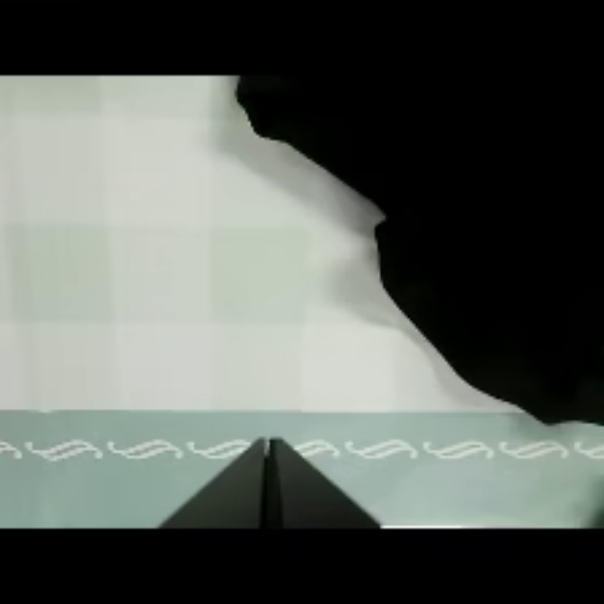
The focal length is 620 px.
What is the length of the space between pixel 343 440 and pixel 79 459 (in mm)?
127

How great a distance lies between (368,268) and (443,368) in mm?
61

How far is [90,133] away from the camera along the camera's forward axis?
248 mm

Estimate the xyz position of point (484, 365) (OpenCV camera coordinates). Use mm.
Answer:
(103, 14, 287)

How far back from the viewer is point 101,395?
285mm

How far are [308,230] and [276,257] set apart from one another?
0.02 metres

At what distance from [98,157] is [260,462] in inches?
5.87

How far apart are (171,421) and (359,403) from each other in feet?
0.30

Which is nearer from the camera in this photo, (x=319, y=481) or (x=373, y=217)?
(x=319, y=481)

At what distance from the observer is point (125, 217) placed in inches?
10.25

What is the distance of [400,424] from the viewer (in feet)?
0.98

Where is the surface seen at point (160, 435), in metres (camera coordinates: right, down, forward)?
(-0.048, 0.047, 0.292)

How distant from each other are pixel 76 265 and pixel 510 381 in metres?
0.20

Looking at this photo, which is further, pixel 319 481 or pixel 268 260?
pixel 268 260

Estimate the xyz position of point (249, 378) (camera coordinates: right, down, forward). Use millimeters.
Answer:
(-6, 20, 286)

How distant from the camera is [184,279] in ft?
0.88

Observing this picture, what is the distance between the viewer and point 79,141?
0.816 feet

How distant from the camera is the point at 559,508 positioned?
32.1 centimetres

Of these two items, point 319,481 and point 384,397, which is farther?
point 384,397

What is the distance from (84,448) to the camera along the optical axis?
0.959 ft

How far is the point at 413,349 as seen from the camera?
0.947ft
